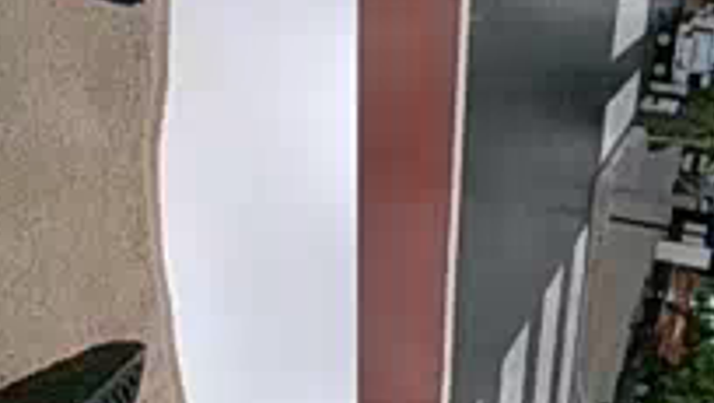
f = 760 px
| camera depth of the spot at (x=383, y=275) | 115.1 inches. |
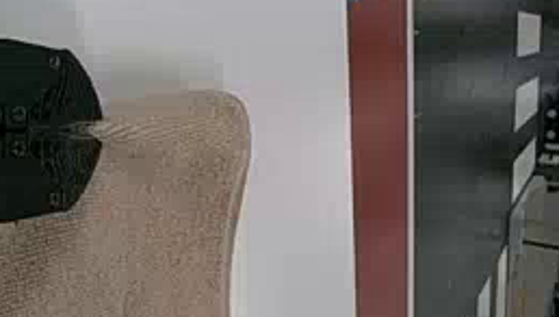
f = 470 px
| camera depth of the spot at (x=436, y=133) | 138.2 inches. |
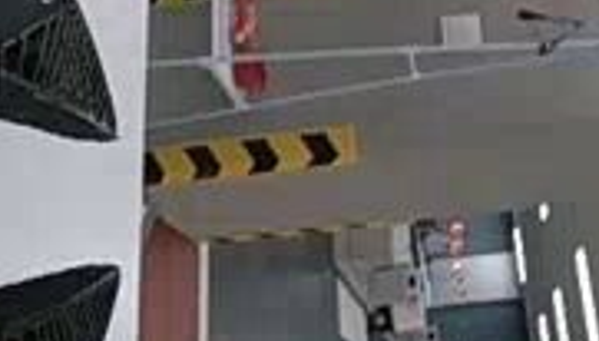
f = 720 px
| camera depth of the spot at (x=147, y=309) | 105.2 inches. |
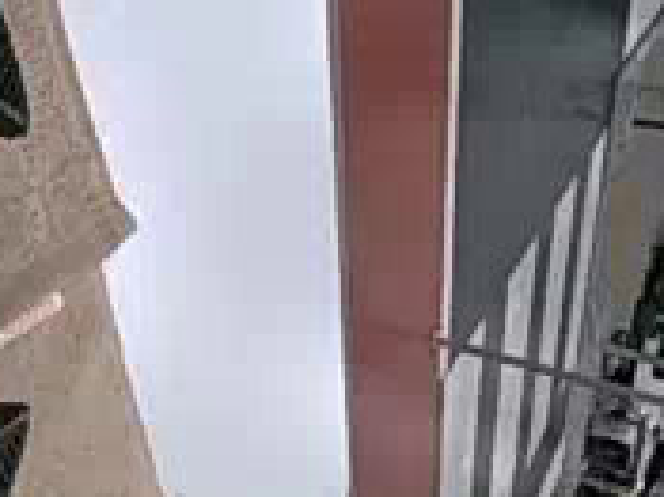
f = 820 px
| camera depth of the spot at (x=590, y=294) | 277.4 inches. |
